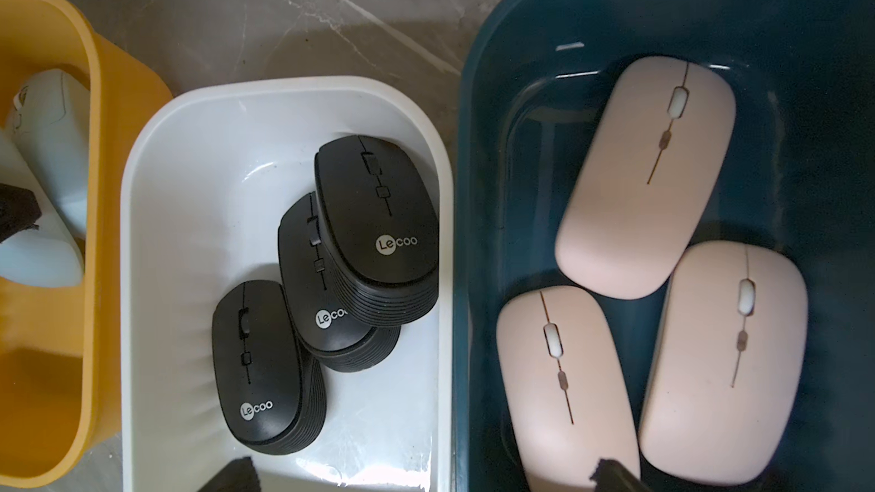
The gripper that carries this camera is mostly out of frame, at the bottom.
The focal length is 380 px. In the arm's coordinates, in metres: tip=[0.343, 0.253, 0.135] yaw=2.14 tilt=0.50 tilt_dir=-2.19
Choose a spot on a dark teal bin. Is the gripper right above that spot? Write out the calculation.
Dark teal bin: pixel (807, 14)
Spot straight below the gripper: (442, 396)
Error right in the image ≈ 0.141 m
Error up in the image ≈ 0.145 m
Image right, in the arm's axes = (cos(yaw), sin(yaw)) = (cos(2.14), sin(2.14)) = (-0.539, 0.842)
Image up, in the arm's axes = (-sin(yaw), cos(yaw)) = (-0.842, -0.539)
Move = error right × image right + error up × image up = 0.141 × (-0.539, 0.842) + 0.145 × (-0.842, -0.539) = (-0.198, 0.041) m
New position = tip + move = (0.343, 0.253) + (-0.198, 0.041) = (0.145, 0.294) m
Distance to move = √((-0.198)² + 0.041²) = 0.202 m
Lined up (within 0.02 m)? 0.202 ≥ 0.02, so no
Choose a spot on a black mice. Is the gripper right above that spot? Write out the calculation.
Black mice: pixel (268, 376)
Spot straight below the gripper: (442, 396)
Error right in the image ≈ -0.102 m
Error up in the image ≈ -0.009 m, after correcting for the viewing angle (in raw pixels, the point is above the landing spot)
Image right, in the arm's axes = (cos(yaw), sin(yaw)) = (cos(2.14), sin(2.14)) = (-0.539, 0.842)
Image up, in the arm's axes = (-sin(yaw), cos(yaw)) = (-0.842, -0.539)
Move = error right × image right + error up × image up = -0.102 × (-0.539, 0.842) + (-0.009) × (-0.842, -0.539) = (0.063, -0.081) m
New position = tip + move = (0.343, 0.253) + (0.063, -0.081) = (0.406, 0.172) m
Distance to move = √(0.063² + (-0.081)²) = 0.103 m
Lined up (within 0.02 m)? 0.103 ≥ 0.02, so no
